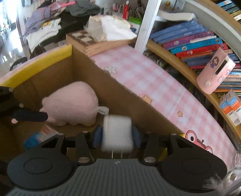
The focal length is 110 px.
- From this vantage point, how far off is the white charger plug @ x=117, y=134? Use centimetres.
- 12.5cm.
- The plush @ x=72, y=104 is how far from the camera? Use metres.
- 0.171m.
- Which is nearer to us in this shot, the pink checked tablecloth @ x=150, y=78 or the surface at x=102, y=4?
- The pink checked tablecloth @ x=150, y=78.
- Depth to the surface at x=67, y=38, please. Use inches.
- 14.0in.
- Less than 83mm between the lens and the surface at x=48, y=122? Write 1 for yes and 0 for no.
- 0
